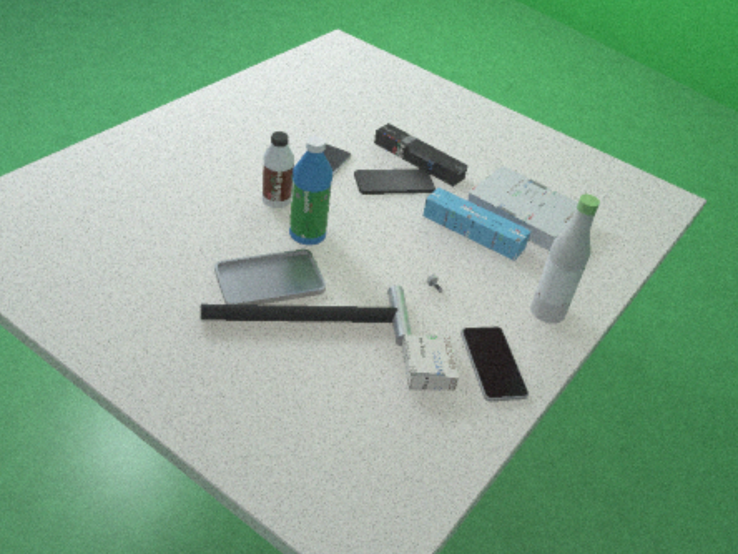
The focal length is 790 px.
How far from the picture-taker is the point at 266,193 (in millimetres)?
1418

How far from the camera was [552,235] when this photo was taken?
1.42 m

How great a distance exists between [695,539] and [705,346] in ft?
2.18

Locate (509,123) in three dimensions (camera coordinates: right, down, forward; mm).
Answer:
(315, -343, 1762)

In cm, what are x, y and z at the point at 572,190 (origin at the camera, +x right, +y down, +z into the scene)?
(41.4, -17.6, 159.4)

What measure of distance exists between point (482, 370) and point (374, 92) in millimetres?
840

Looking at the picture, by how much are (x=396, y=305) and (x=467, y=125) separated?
64.3cm

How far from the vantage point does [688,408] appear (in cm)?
207.8

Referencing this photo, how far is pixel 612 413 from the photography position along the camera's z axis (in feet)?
6.67

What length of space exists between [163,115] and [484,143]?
0.67m

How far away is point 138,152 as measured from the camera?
1509 mm

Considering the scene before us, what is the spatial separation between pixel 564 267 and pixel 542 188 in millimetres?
349

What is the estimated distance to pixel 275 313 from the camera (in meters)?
1.20

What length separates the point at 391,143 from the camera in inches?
63.03

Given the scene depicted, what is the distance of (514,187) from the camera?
1.52 m

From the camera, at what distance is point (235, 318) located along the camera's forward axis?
1.20 metres

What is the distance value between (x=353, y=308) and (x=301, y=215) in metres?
0.20

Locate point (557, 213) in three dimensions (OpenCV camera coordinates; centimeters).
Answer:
(35.3, -11.8, 146.9)
